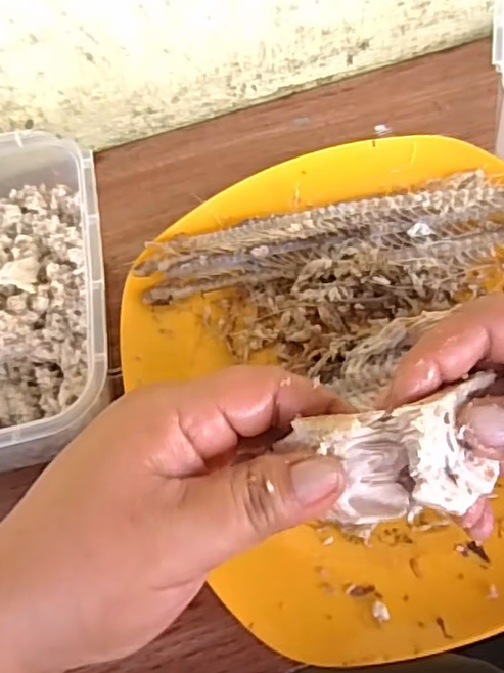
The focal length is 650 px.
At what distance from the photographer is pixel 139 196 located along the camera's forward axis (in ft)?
1.284

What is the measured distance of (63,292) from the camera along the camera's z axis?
300mm

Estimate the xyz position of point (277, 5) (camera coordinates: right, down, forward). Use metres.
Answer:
(0.015, -0.194, 0.361)

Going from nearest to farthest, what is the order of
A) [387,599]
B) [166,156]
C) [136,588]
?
[136,588] < [387,599] < [166,156]

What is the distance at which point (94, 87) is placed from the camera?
372 millimetres

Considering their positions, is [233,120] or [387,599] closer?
[387,599]

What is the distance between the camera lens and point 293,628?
10.57 inches

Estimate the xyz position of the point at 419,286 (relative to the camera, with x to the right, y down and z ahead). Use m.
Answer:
(0.089, -0.027, 0.337)

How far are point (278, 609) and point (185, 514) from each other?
0.325 ft

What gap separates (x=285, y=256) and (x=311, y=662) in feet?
0.618

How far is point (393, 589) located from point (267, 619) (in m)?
0.053

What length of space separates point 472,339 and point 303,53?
0.259 meters

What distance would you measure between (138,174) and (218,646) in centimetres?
26.4

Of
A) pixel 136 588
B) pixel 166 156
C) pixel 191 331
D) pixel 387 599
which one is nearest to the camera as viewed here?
pixel 136 588

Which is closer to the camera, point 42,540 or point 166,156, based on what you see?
point 42,540

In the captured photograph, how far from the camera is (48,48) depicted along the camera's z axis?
341 millimetres

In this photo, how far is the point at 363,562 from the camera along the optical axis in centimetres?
28.2

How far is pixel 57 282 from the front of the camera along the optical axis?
300mm

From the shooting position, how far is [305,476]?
8.08 inches

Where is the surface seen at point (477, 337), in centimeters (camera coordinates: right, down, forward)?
(7.6, 0.0, 21.5)

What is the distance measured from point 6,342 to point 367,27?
288 millimetres

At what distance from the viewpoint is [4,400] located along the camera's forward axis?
0.959ft

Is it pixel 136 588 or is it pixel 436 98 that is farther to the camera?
pixel 436 98
